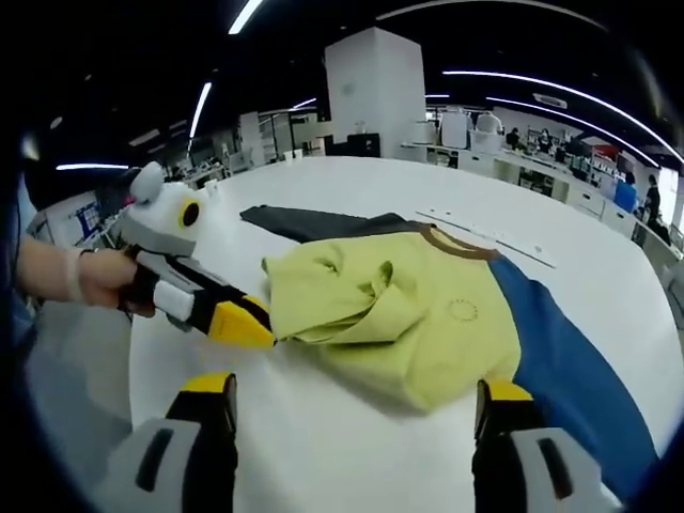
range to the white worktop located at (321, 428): 0.139m
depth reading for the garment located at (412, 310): 0.198m
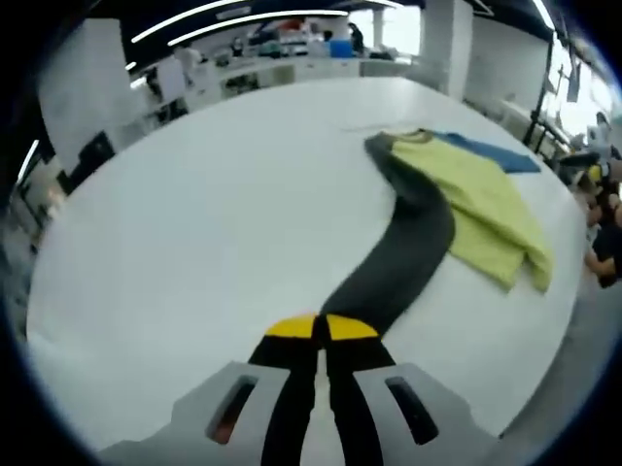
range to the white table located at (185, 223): 0.262m
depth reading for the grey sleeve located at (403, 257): 0.190m
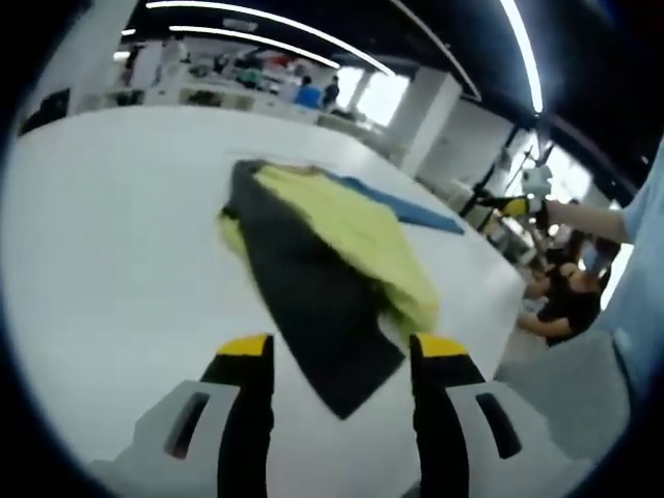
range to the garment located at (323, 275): 0.217m
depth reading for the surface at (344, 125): 2.569m
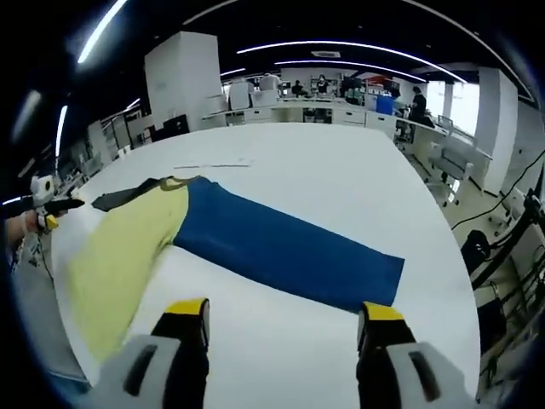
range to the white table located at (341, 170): 0.384m
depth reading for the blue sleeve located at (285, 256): 0.213m
